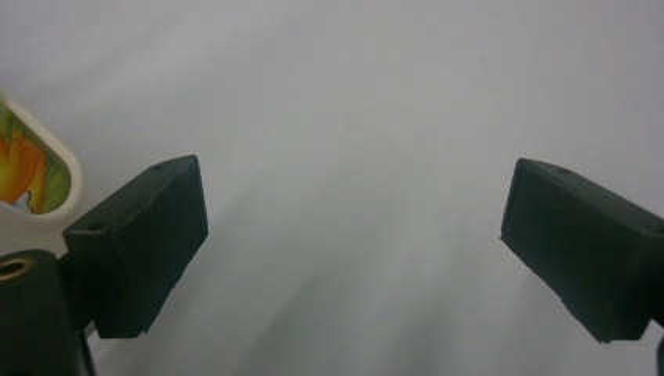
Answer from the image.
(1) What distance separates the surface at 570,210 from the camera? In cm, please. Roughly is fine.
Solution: ~7 cm
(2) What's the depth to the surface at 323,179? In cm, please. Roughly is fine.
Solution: ~15 cm
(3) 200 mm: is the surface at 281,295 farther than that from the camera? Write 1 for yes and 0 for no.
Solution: 0
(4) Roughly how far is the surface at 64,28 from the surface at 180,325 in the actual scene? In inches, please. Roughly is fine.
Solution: ~10 in
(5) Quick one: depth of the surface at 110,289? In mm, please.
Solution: ~63 mm
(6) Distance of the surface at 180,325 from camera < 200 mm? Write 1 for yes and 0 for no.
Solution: 1
